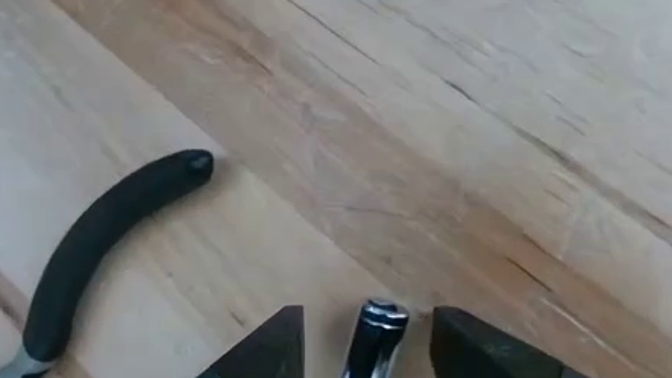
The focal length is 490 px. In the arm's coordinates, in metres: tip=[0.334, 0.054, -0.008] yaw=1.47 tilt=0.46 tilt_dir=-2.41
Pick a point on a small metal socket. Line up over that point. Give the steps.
Small metal socket: at (373, 351)
Spot straight below the gripper: (373, 325)
Error right in the image: about 0.001 m
Error up in the image: about -0.006 m
Image right, in the arm's axes = (cos(yaw), sin(yaw)) = (cos(1.47), sin(1.47)) = (0.101, 0.995)
Image up, in the arm's axes = (-sin(yaw), cos(yaw)) = (-0.995, 0.101)
Move = error right * image right + error up * image up = 0.001 * (0.101, 0.995) + (-0.006) * (-0.995, 0.101) = (0.006, 0.000) m
Goal = tip + move = (0.334, 0.054) + (0.006, 0.000) = (0.340, 0.054) m
Distance to move = sqrt(0.006^2 + 0.000^2) = 0.006 m
Already lined up (within 0.02 m)? 0.006 < 0.02, so yes
